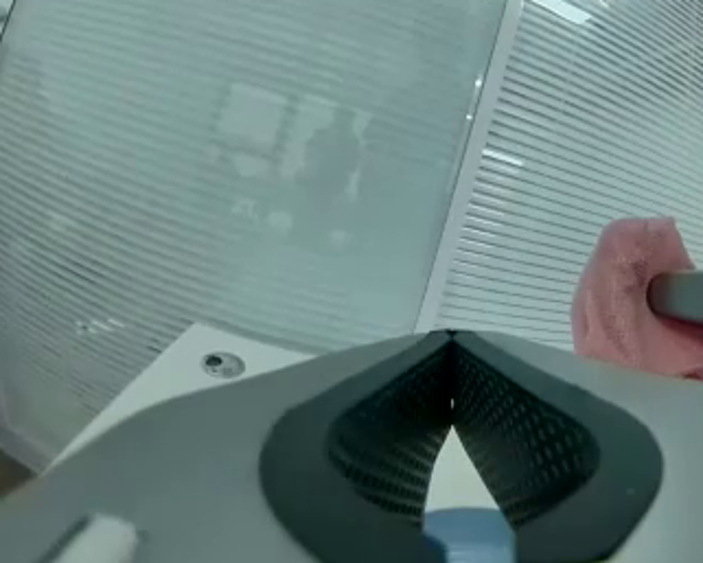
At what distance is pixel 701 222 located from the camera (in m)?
0.551

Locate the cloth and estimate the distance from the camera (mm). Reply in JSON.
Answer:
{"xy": [636, 299], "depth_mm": 133}

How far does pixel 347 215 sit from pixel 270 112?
0.222 m

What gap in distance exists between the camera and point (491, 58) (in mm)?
470

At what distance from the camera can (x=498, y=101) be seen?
1.634 feet

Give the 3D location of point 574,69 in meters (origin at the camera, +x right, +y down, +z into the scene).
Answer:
(0.438, -0.414, 0.463)

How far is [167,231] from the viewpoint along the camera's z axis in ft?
1.973

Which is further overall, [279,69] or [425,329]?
[425,329]

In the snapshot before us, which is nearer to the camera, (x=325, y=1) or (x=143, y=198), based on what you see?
(x=325, y=1)

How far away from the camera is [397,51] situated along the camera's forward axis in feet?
1.579

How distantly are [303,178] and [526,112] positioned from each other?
17.14 inches

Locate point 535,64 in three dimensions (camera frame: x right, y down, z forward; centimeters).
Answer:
(34.0, -40.7, 46.9)

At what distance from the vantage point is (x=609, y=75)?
1.508 ft

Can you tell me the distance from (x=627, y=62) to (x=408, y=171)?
0.579 metres

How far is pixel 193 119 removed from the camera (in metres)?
0.537

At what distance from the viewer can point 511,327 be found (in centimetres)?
62.8

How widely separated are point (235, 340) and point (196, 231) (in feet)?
0.652
